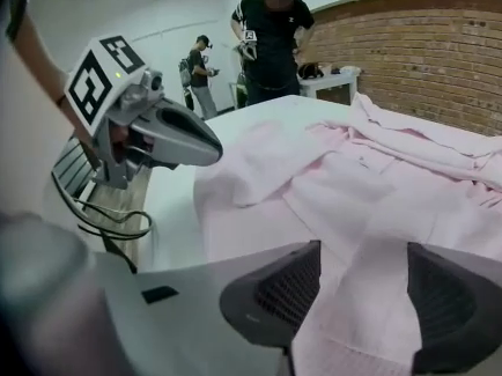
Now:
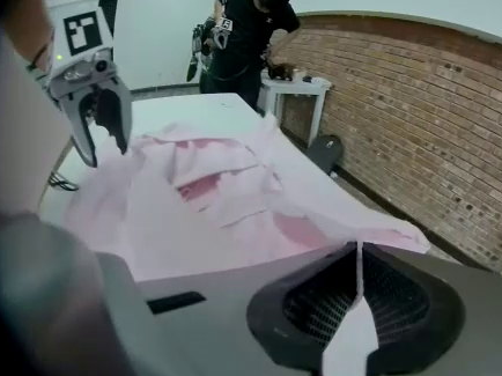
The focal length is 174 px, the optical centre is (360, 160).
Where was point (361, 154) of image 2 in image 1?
hidden
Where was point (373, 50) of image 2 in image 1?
[393, 26]
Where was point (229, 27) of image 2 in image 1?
[253, 37]
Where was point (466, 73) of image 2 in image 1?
[490, 25]
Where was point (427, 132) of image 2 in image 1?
[469, 89]
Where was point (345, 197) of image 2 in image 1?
[474, 135]
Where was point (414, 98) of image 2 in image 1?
[448, 60]
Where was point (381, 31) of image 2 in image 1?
[396, 6]
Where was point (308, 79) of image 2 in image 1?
[336, 71]
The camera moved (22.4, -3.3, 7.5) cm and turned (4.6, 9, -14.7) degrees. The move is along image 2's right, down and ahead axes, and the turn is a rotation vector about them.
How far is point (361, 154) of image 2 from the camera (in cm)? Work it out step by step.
Same point in image 1: hidden, so can't triangulate
Depth: about 151.1 cm
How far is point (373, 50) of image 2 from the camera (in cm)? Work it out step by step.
Same point in image 1: (393, 26)
Lens distortion: too large to triangulate
Depth: about 122.2 cm
